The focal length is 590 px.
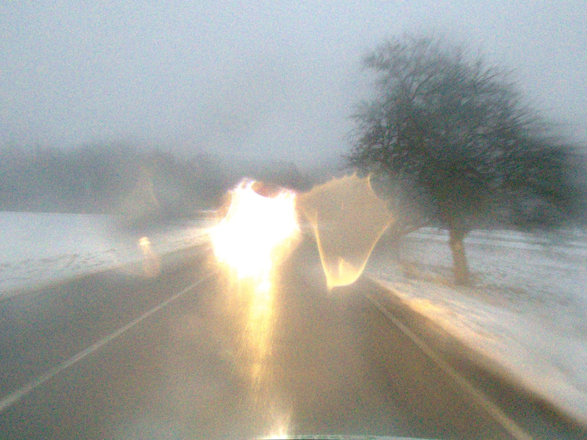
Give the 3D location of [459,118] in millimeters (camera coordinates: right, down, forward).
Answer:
(5424, -3165, 19297)

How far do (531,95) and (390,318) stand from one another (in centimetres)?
1361

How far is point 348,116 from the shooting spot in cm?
3175

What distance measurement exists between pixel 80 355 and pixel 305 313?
3.96 m

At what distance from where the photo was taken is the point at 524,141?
1720cm

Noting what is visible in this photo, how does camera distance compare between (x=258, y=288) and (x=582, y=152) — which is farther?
(x=582, y=152)

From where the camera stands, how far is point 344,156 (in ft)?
105

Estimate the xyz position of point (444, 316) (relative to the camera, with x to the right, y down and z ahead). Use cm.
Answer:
(240, 147, 938)

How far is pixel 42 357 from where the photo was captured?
6.71m

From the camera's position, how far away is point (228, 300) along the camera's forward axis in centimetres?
1146

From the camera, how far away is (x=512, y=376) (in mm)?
5931

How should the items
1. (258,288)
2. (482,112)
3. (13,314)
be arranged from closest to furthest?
(13,314) < (258,288) < (482,112)

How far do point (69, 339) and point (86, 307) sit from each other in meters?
2.95

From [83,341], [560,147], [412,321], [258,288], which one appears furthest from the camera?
[560,147]

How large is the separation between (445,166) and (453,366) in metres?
14.5

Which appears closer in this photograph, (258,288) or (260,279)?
(258,288)

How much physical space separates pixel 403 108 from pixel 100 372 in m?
14.7

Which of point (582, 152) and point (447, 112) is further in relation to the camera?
point (447, 112)

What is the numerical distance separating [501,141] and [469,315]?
933cm

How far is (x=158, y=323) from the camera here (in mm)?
9041

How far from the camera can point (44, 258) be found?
79.1 ft

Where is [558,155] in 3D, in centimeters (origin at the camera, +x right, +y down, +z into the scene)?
(726, -169, 1612)

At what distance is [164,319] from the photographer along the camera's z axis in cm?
936
